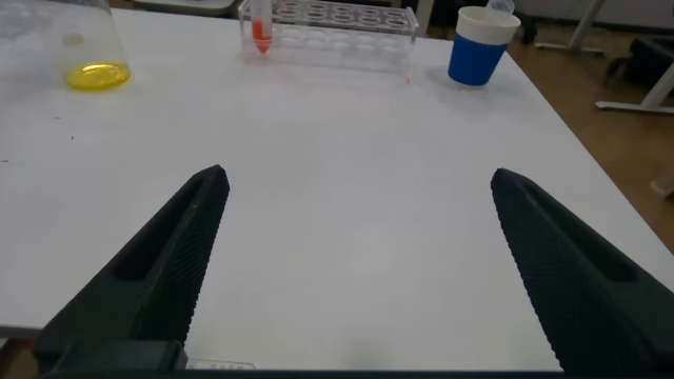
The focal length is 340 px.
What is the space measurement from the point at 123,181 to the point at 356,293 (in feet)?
0.75

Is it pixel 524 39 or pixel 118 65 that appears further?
pixel 524 39

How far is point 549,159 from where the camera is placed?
1.245 feet

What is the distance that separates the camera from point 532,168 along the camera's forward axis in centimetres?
36.4

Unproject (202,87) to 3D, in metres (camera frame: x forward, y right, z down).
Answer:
(0.435, -0.168, -0.134)

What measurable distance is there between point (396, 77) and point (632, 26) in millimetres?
4092

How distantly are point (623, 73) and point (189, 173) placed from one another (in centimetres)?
310.4

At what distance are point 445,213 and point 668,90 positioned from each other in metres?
2.43

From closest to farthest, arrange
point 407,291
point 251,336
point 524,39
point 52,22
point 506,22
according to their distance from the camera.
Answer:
point 251,336, point 407,291, point 52,22, point 506,22, point 524,39

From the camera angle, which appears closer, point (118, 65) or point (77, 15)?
point (77, 15)

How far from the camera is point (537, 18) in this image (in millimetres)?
3152

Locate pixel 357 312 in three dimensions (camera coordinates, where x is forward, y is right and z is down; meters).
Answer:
(0.235, 0.016, 0.082)

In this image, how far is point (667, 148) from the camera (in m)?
1.76

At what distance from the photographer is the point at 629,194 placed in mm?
1464

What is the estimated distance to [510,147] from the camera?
1.282 feet

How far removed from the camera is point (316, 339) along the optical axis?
0.22 metres

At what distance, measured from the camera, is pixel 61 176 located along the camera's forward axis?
0.30 m

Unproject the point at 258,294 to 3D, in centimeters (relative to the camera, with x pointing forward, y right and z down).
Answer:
(23.9, -5.3, 7.1)

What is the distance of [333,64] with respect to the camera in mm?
508

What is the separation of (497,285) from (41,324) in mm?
310

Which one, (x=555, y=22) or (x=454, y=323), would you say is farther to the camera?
(x=555, y=22)

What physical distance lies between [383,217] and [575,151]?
0.27 meters

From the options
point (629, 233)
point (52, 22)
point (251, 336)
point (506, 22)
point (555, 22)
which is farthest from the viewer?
point (555, 22)
